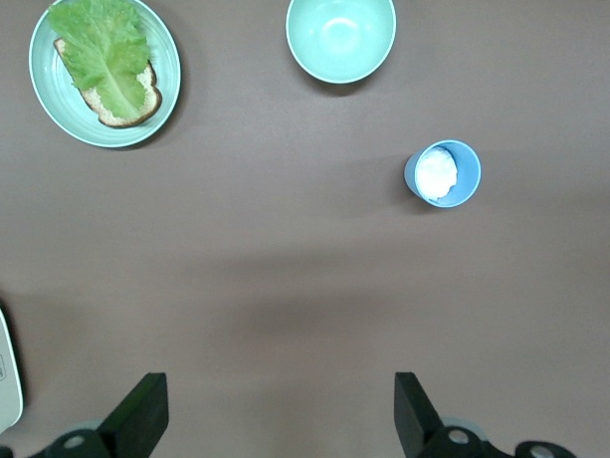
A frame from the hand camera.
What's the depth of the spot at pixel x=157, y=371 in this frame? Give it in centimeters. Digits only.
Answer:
61.2
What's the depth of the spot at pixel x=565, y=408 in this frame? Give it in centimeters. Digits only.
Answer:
62.1
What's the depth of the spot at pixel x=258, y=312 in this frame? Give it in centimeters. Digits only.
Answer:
59.5
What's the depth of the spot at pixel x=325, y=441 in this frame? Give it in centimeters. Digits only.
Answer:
63.2
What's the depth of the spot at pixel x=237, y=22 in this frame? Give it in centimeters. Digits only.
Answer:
52.6
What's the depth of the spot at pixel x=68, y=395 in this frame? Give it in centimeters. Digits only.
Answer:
62.0
